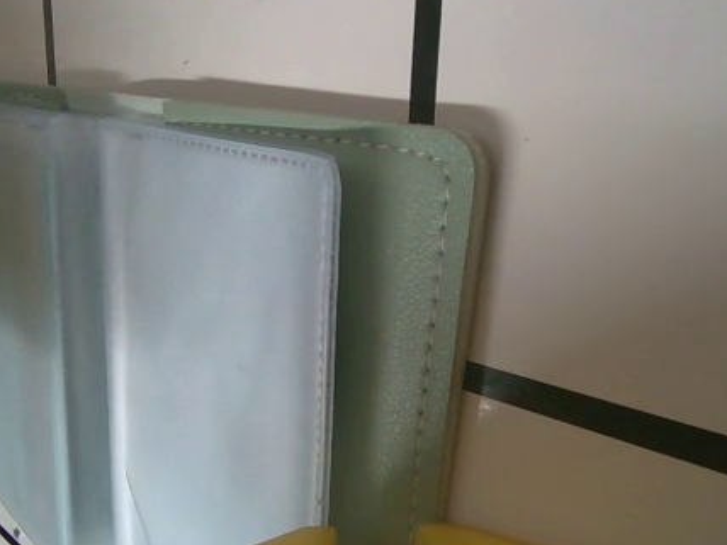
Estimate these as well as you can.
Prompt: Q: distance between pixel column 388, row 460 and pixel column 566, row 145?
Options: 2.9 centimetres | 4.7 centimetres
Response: 4.7 centimetres

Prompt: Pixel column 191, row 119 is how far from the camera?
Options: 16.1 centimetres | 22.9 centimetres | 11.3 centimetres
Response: 11.3 centimetres

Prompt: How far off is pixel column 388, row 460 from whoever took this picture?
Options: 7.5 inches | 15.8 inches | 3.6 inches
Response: 3.6 inches

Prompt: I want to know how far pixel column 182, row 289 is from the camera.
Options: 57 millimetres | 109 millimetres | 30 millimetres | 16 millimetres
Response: 109 millimetres

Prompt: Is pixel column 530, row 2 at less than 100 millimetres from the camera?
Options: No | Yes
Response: Yes

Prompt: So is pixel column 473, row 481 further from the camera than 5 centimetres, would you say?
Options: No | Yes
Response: Yes

